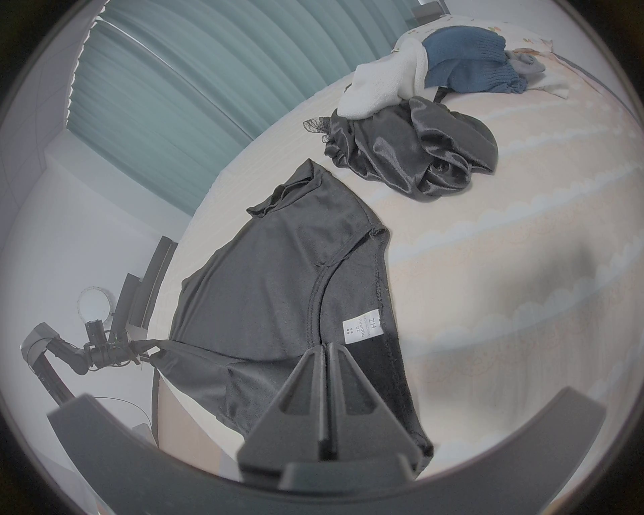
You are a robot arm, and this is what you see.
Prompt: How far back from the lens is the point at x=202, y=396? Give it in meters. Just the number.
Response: 0.176

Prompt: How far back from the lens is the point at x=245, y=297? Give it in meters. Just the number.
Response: 0.231

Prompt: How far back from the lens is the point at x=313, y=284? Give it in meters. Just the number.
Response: 0.172

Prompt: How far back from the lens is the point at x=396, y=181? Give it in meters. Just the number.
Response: 0.157

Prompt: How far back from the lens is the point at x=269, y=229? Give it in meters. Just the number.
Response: 0.266

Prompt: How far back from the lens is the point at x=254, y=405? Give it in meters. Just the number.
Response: 0.130

